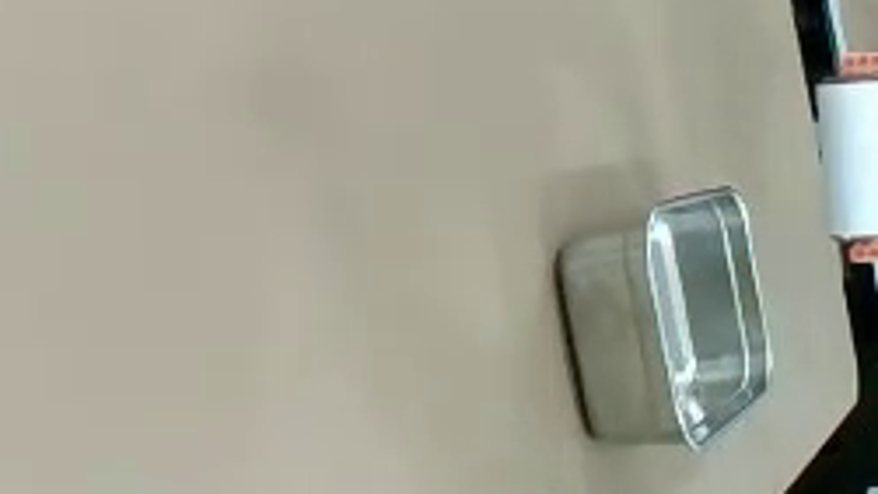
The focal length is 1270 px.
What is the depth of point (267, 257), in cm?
43.0
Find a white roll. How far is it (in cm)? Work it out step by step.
Pixel: (851, 110)
Opposite edges: (850, 78), (863, 236)
Apparent size = sqrt((863 - 850)**2 + (236 - 78)**2) = 159 px
Real size ~ 10.1 cm
Distance from the camera = focal length * real size / apparent size = 1270 * 10.1 / 159 = 80.7 cm
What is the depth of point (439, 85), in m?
0.557
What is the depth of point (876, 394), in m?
2.123
